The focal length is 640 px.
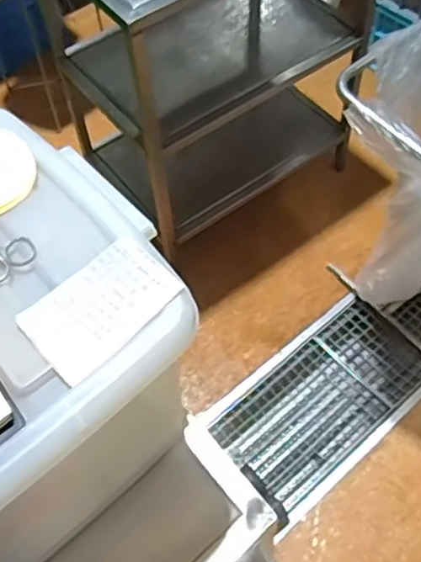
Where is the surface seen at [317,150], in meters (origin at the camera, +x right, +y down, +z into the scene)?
(0.291, -0.358, 1.727)

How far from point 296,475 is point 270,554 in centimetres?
18.5

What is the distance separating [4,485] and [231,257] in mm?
1323

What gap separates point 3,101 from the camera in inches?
82.48

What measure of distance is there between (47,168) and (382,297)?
3.738 ft

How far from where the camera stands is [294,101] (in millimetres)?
1679

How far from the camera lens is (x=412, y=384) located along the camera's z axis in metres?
1.532

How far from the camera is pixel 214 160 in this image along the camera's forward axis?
1.666 meters

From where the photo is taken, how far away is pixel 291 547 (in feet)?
4.408

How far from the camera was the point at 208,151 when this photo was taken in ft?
5.445

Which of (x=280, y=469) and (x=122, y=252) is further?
(x=280, y=469)

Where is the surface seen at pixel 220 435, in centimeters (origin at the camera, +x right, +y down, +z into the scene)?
(2.2, 35.4, 150.4)

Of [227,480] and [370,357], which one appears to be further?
[370,357]

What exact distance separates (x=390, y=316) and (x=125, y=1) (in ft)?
3.208

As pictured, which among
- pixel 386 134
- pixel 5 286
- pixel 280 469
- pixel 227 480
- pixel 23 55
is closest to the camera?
pixel 5 286

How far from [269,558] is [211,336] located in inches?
20.48

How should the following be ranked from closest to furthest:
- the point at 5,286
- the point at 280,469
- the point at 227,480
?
the point at 5,286, the point at 227,480, the point at 280,469

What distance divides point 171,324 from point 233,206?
126.5 centimetres

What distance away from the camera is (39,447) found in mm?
421

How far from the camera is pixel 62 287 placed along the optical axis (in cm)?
48.3

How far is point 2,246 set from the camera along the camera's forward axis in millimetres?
513

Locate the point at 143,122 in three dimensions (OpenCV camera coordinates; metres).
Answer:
(-0.132, -0.313, 1.237)

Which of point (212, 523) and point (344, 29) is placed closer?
point (212, 523)
